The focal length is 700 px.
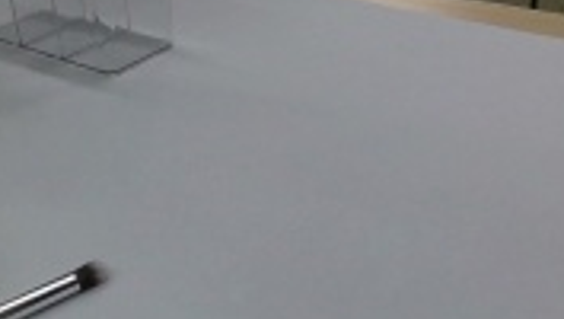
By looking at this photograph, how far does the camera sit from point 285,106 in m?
0.367

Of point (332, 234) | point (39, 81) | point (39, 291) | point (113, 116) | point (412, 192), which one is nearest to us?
point (39, 291)

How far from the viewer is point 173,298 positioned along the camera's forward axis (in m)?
0.238

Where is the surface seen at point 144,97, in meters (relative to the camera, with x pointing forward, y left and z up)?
(0.376, 0.075, 0.033)

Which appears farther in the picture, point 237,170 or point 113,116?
point 113,116

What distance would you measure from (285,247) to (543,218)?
10.1 centimetres

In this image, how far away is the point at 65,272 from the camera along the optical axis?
0.248m

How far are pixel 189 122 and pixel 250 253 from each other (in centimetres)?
11.1

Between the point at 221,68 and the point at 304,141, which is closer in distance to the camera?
the point at 304,141

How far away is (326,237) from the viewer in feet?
0.884

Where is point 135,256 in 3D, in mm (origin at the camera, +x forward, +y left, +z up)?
(257, 56, -37)

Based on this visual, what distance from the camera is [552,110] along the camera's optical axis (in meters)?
0.362

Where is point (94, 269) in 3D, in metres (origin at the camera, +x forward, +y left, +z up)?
(0.245, 0.069, -0.040)

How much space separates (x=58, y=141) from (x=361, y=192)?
0.490ft

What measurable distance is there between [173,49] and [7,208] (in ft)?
0.592

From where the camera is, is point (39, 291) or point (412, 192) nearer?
point (39, 291)

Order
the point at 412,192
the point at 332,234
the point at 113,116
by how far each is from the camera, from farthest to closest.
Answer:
the point at 113,116 > the point at 412,192 > the point at 332,234

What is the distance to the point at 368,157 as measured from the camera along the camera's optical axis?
322 mm

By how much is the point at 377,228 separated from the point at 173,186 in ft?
0.292

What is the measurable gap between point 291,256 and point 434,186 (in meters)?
0.077

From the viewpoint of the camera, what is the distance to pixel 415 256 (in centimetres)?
26.0

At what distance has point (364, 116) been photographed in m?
0.357

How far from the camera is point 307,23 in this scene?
469mm
